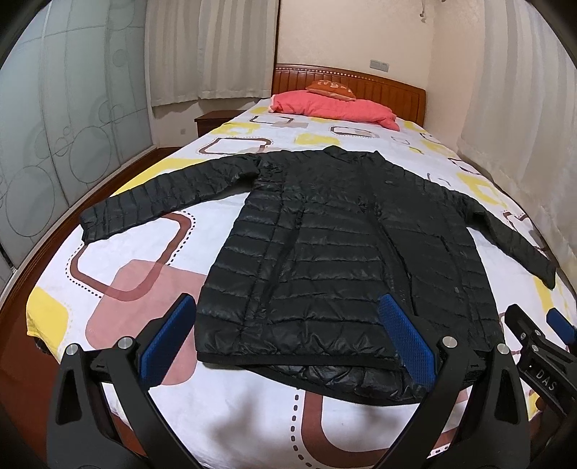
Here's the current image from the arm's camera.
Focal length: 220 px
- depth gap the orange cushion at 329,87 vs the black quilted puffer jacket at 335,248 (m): 0.98
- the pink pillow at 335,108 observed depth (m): 1.30
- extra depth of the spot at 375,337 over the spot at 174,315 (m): 0.12
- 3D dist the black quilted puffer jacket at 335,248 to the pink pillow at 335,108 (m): 1.31
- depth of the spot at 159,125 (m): 1.99
